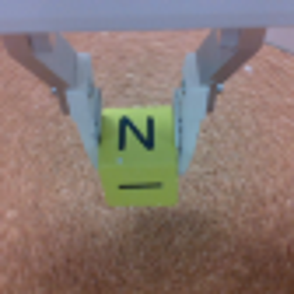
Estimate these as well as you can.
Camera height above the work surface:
22.4 centimetres.
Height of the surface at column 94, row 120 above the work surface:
9.9 centimetres.
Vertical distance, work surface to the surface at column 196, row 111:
10.5 centimetres.
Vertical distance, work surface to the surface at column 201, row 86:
11.9 centimetres.
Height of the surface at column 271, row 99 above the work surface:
0.0 centimetres.
